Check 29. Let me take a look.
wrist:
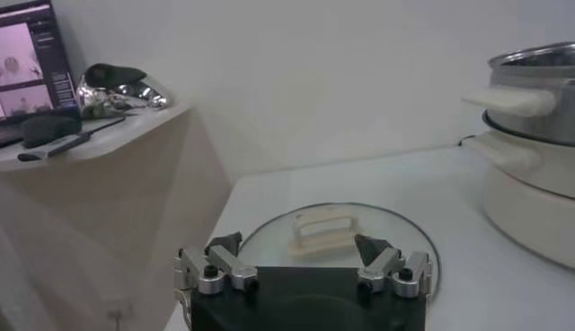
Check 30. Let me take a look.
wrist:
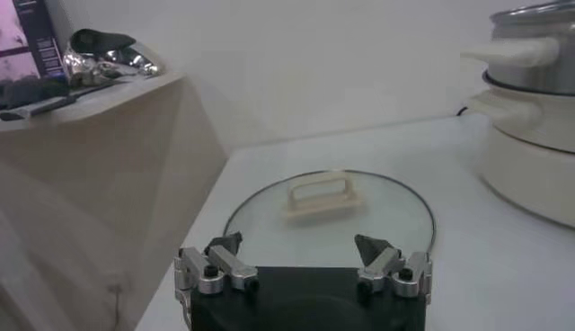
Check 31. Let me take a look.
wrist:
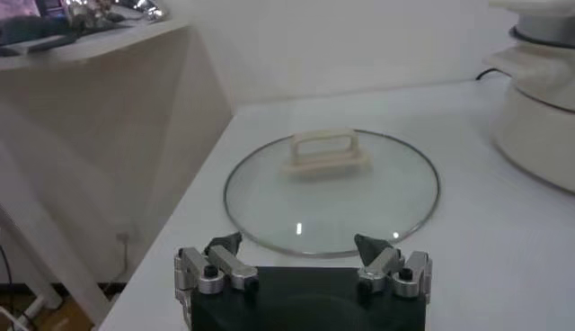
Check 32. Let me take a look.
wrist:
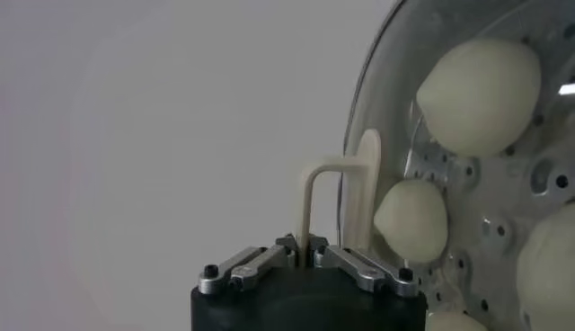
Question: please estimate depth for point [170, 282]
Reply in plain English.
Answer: Maybe 20.3 inches.

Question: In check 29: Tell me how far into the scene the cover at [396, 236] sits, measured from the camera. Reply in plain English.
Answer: 17.2 inches or so.

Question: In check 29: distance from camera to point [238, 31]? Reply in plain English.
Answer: It's roughly 24.3 inches from the lens.

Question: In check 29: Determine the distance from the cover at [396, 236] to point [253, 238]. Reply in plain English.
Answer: 8.9 inches

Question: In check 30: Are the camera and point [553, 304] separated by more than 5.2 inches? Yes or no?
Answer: yes

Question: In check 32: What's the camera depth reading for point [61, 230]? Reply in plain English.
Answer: Approximately 19.1 inches.

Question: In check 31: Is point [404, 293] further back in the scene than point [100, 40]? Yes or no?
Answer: no

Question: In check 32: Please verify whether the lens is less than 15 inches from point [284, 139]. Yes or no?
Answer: no

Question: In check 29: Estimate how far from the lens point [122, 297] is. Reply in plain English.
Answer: About 36.6 inches.

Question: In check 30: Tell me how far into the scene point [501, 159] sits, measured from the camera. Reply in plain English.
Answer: 14.6 inches, roughly.

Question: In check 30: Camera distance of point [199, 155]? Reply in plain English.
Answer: The camera is 29.6 inches from point [199, 155].

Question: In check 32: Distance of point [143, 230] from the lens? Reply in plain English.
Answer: Close to 19.6 inches.

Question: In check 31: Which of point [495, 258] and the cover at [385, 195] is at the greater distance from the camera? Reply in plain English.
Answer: The cover at [385, 195] is farther.

